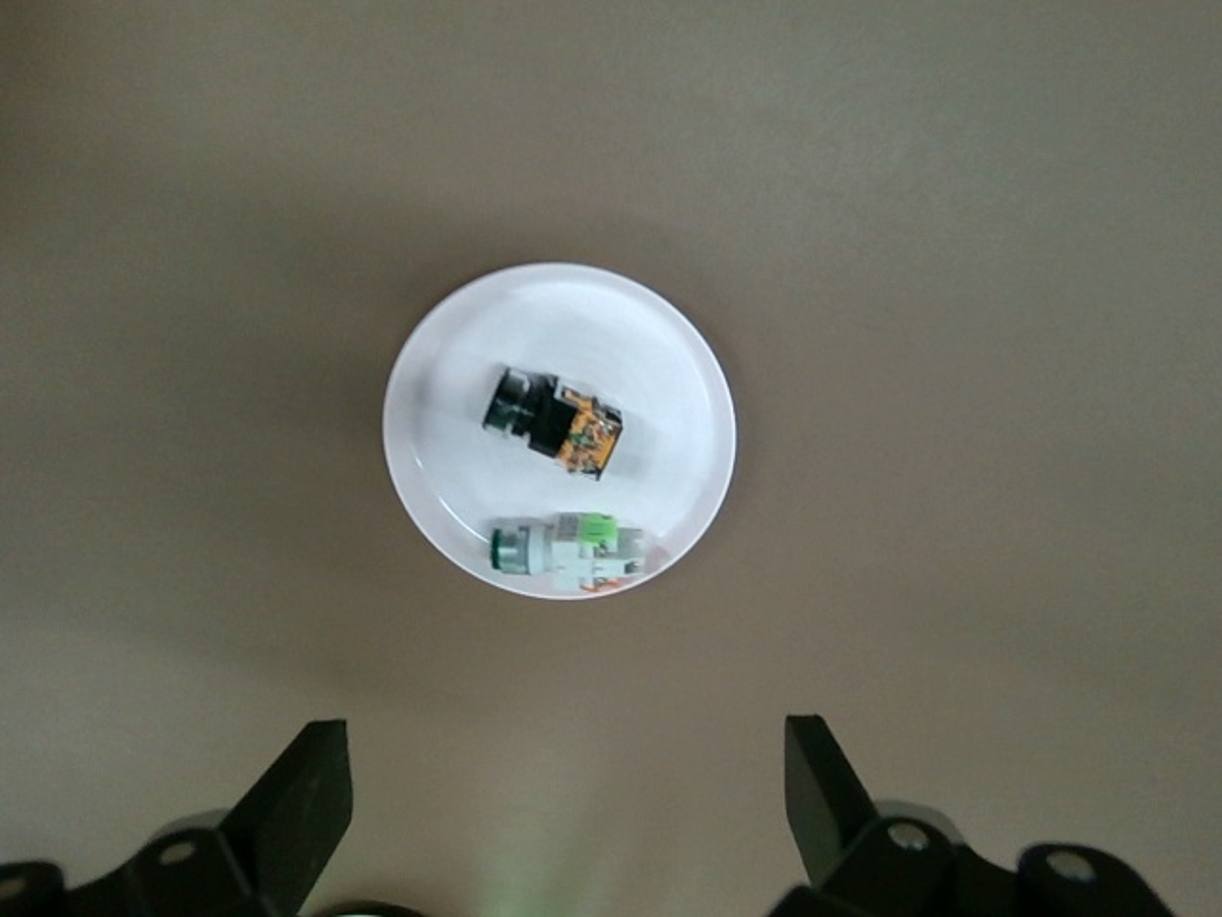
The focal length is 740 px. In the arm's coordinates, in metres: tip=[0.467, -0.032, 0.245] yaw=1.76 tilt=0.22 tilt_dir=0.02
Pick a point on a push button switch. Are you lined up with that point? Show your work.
Push button switch: pixel (569, 551)
Where the gripper would land: (606, 433)
Gap right in the picture ≈ -0.019 m
Gap up in the picture ≈ -0.064 m
Picture right, in the arm's axes = (cos(yaw), sin(yaw)) = (cos(1.76), sin(1.76)) = (-0.188, 0.982)
Picture up, in the arm's axes = (-sin(yaw), cos(yaw)) = (-0.982, -0.188)
Move = gap right * picture right + gap up * picture up = -0.019 * (-0.188, 0.982) + (-0.064) * (-0.982, -0.188) = (0.066, -0.007) m
Goal = tip + move = (0.467, -0.032) + (0.066, -0.007) = (0.533, -0.039) m
Length of the move = sqrt(0.066^2 + (-0.007)^2) = 0.066 m
Lined up (within 0.02 m)? 0.066 >= 0.02, so no
